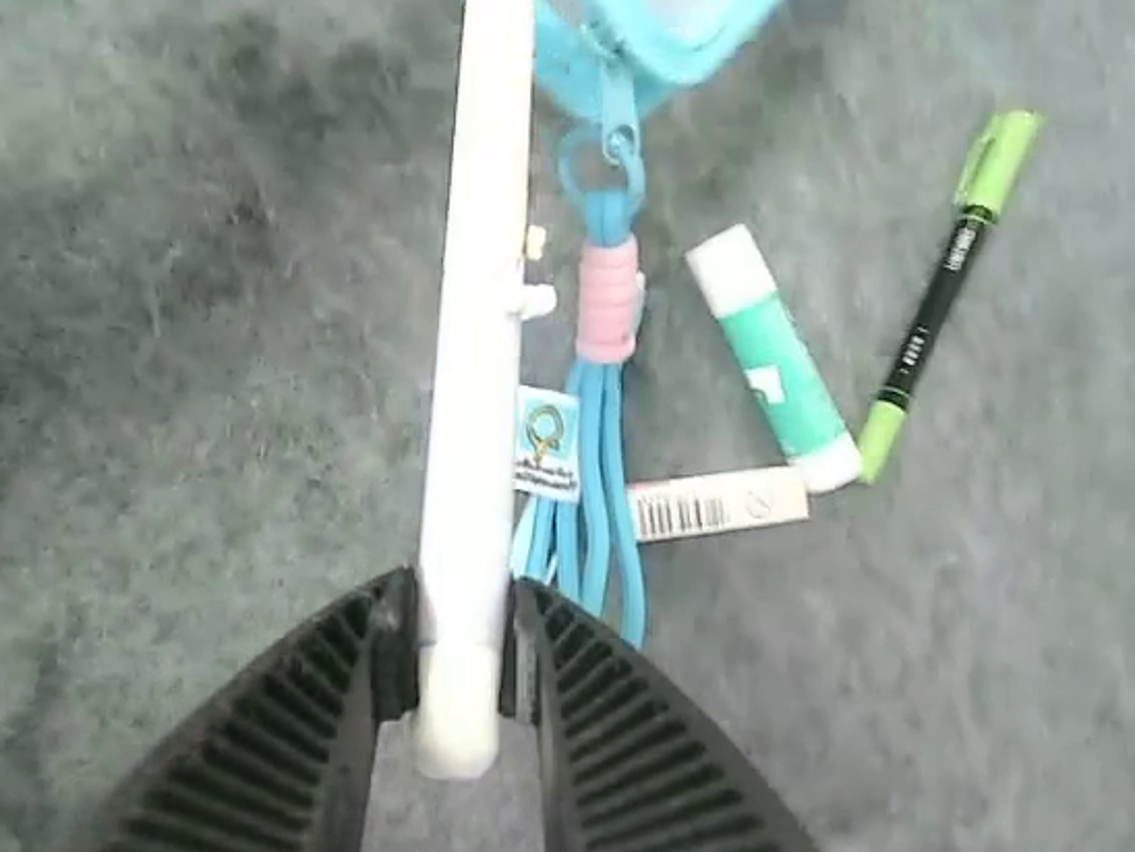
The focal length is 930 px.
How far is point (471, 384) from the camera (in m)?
0.14
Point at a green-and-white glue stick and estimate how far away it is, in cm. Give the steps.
Pixel: (732, 270)
Endpoints: (713, 237), (838, 487)
Apparent size = sqrt((838 - 713)^2 + (487 - 237)^2) = 280 px
Real size ≈ 8.2 cm
Distance from the camera = focal length * real size / apparent size = 930 * 8.2 / 280 = 27.2 cm
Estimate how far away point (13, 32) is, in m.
0.25
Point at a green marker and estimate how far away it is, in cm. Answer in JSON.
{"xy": [997, 154], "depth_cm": 31.2}
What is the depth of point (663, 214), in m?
0.29
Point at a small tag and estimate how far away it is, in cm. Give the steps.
Pixel: (547, 471)
Endpoints: (546, 390), (546, 496)
Apparent size = 496 - 390 = 106 px
Real size ≈ 3.0 cm
Distance from the camera = focal length * real size / apparent size = 930 * 3.0 / 106 = 26.3 cm
